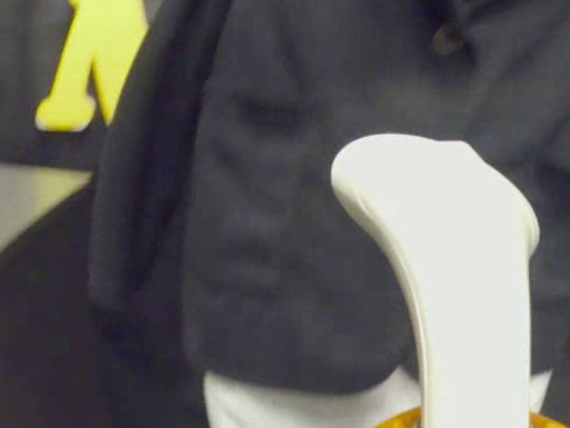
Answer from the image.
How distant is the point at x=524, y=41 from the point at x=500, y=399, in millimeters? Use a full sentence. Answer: Measured point to point, the point at x=500, y=399 and the point at x=524, y=41 are 319 millimeters apart.
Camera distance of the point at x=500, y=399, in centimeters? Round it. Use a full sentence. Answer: The distance between the lens and the point at x=500, y=399 is 10 centimeters.
